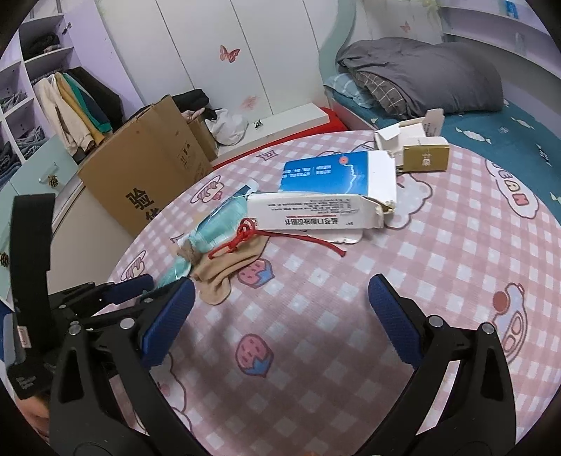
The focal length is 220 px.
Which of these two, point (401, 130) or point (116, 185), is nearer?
point (401, 130)

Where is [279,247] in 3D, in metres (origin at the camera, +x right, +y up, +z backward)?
(-0.002, -0.026, -0.177)

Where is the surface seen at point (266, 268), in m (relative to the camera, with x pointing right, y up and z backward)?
(-0.012, -0.042, -0.167)

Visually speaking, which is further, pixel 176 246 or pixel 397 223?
pixel 176 246

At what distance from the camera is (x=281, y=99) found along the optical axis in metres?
1.248

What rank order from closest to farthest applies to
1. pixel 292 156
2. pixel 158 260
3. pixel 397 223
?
pixel 397 223, pixel 158 260, pixel 292 156

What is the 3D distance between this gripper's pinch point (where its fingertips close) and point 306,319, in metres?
0.035

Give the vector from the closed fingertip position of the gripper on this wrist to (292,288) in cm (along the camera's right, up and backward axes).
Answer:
(0.6, -1.6, -1.9)

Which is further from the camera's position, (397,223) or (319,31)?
(319,31)

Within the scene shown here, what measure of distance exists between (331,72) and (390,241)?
4.456 ft

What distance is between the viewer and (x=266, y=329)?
5.22 inches

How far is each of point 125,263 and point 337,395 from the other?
28.8 centimetres

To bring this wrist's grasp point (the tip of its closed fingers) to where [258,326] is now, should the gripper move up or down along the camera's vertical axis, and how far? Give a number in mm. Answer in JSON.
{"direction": "down", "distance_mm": 40}

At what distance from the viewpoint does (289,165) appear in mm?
228

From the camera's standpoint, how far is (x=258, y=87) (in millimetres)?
1167

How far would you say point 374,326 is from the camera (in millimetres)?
112

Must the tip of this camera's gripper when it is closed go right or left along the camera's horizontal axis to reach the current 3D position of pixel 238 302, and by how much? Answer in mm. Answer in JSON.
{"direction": "left", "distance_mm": 34}

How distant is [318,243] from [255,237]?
0.053m

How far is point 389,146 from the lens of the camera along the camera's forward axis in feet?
0.557

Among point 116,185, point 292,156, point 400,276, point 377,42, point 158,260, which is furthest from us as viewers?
point 377,42

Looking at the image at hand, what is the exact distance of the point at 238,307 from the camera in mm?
150

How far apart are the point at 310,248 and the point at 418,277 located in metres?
0.086

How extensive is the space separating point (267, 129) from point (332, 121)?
36.8 cm

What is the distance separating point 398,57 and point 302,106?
27.95 inches

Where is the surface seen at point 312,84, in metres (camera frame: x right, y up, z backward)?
(0.200, 0.842, -1.192)

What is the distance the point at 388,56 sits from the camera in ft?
2.399

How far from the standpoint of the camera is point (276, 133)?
1.092 m
